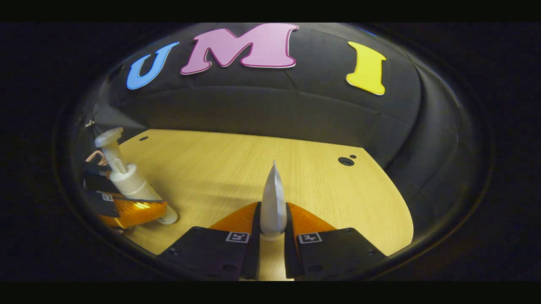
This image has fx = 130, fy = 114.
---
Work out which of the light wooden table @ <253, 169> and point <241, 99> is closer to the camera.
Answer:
the light wooden table @ <253, 169>
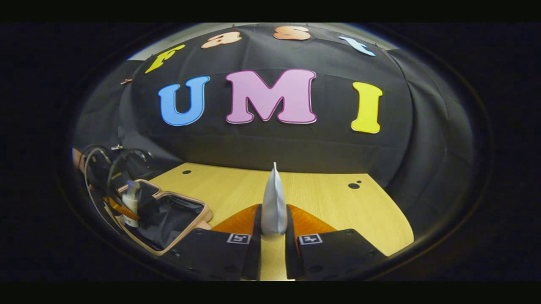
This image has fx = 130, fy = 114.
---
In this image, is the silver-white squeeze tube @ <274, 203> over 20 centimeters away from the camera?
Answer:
no
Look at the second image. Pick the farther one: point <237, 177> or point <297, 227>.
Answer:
point <237, 177>
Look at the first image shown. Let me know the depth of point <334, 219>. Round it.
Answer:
around 17 centimeters
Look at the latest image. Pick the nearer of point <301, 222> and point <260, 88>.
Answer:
point <301, 222>
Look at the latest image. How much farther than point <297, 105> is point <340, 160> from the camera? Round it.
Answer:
around 11 centimeters
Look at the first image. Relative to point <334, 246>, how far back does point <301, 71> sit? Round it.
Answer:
around 22 centimeters
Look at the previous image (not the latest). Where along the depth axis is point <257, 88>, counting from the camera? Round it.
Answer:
around 33 centimeters
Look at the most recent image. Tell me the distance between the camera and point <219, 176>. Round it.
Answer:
around 59 centimeters
